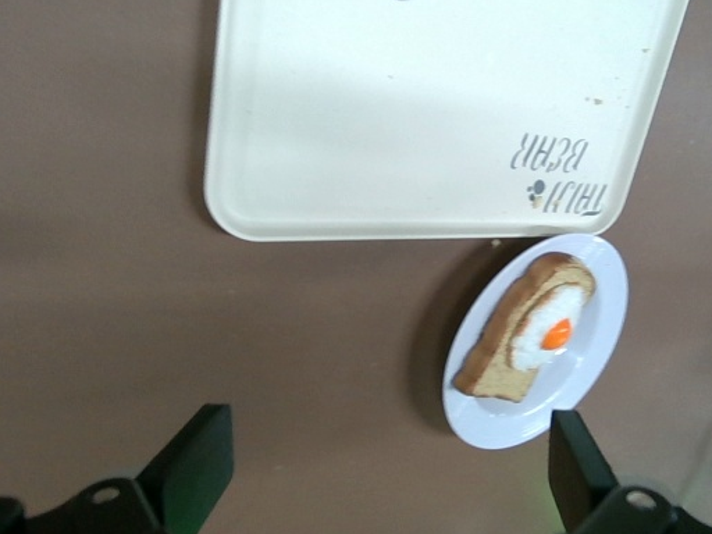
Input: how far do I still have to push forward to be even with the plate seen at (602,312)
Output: 14.1 in
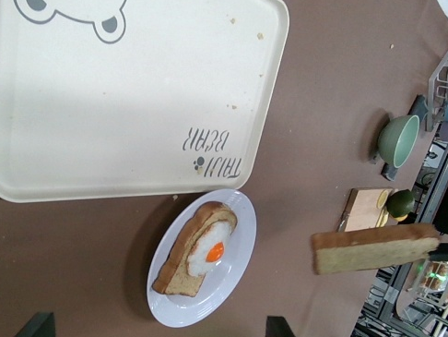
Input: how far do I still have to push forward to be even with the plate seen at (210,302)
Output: 15.7 in
